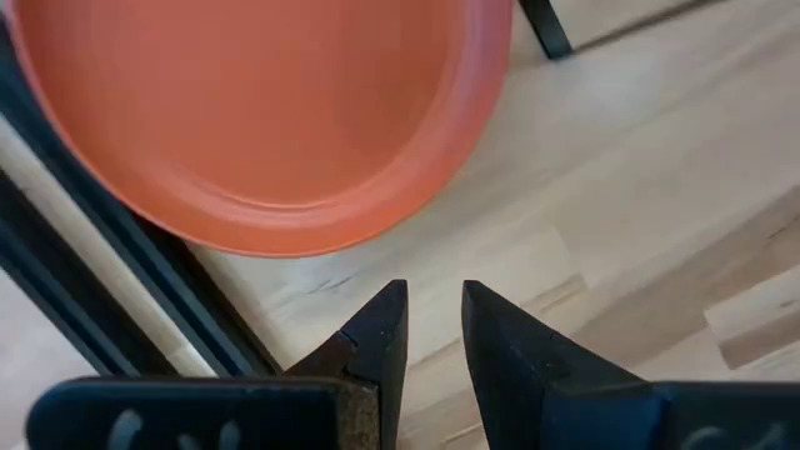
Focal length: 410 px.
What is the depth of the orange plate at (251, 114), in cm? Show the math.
True span ≈ 18.8 cm
Edges: (55, 128), (483, 128)
Span in the image = 483 - 55 = 428 px
Distance = focal length · true span / span in the image = 410 · 18.8 / 428 = 18.0 cm
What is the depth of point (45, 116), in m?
0.19
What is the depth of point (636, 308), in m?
0.22
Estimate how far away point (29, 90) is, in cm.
18.5
